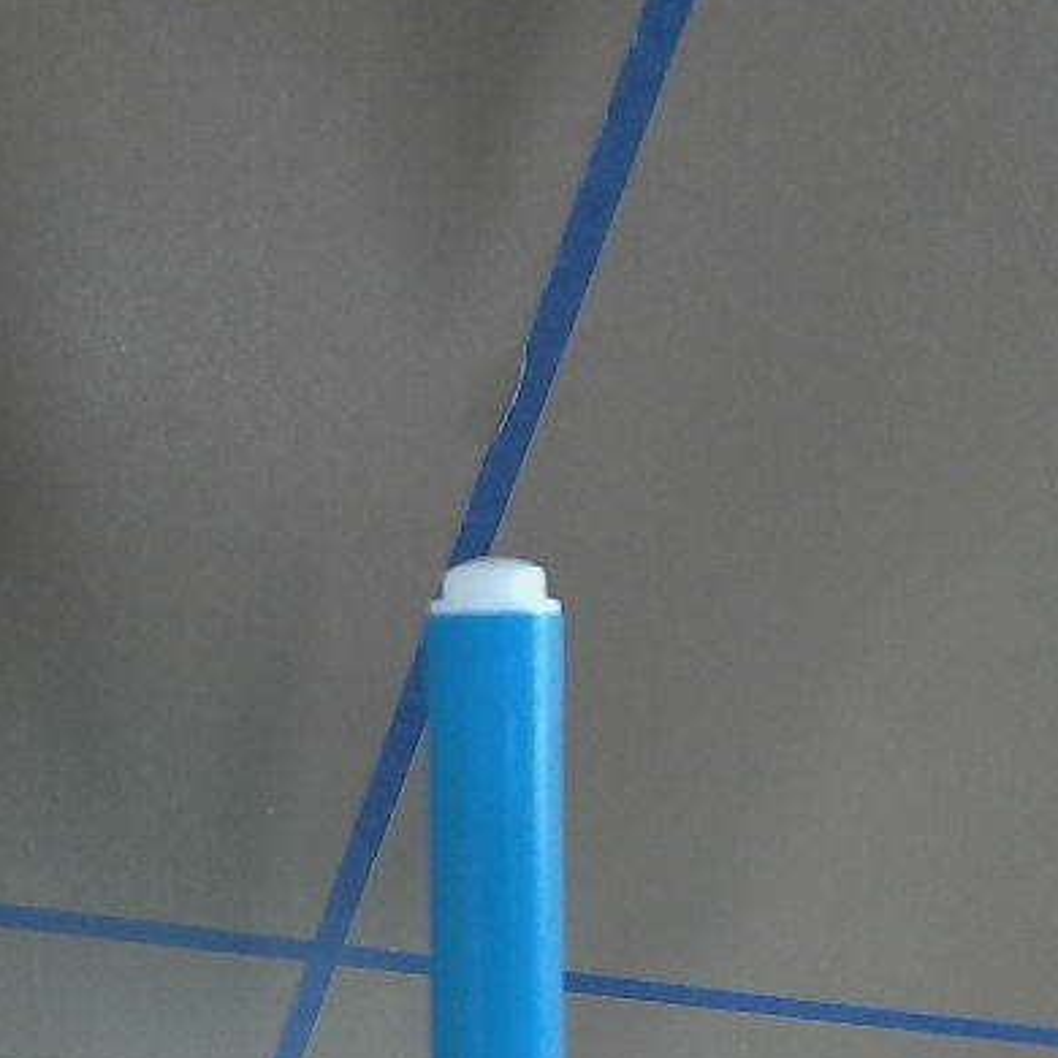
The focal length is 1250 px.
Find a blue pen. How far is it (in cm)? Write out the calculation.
Pixel: (497, 641)
Edge pixels: (432, 925), (560, 925)
Size in pixels = 560 - 432 = 128 px
True size ≈ 1.4 cm
Depth = focal length × true size / size in pixels = 1250 × 1.4 / 128 = 13.7 cm
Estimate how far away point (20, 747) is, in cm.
35.7
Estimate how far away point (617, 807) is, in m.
0.391
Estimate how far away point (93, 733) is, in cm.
35.7
